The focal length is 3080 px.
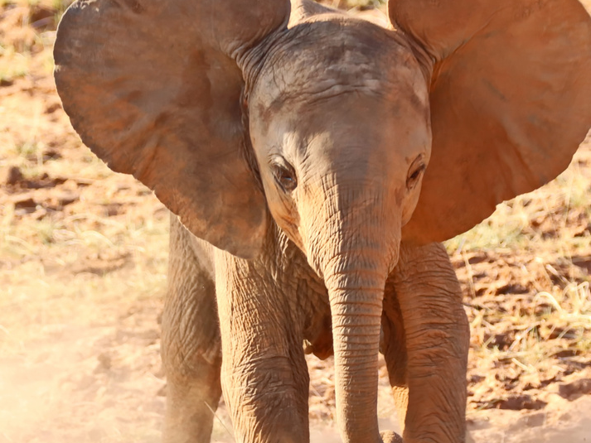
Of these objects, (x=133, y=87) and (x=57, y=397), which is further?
(x=57, y=397)

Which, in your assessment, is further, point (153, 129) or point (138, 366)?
point (138, 366)

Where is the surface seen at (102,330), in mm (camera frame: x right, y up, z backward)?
(-985, -558, -15727)

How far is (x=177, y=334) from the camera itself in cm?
1212

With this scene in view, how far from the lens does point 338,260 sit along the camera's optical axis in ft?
28.4

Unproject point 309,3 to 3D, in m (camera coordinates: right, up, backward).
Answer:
(0.05, 0.70, -9.96)

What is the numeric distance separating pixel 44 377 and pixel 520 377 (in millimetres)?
2341

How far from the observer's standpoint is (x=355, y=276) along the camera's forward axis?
8.67m

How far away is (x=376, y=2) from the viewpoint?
22554mm

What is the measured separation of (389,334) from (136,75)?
145 cm

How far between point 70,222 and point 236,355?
8331 mm

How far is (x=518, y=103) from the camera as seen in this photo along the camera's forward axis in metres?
10.0

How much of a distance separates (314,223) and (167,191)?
128cm

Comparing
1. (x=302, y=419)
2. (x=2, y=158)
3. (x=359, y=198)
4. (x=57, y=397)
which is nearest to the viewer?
(x=359, y=198)

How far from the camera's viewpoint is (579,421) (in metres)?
12.6

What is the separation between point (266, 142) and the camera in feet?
30.3

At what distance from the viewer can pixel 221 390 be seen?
12.0 meters

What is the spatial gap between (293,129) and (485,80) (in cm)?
122

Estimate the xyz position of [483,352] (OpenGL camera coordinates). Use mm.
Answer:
(910, -634, -14911)

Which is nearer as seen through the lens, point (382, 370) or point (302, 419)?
point (302, 419)

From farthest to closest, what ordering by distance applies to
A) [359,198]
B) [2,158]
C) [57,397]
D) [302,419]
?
[2,158] → [57,397] → [302,419] → [359,198]

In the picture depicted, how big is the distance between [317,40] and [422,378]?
1.62 meters

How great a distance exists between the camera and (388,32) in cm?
931
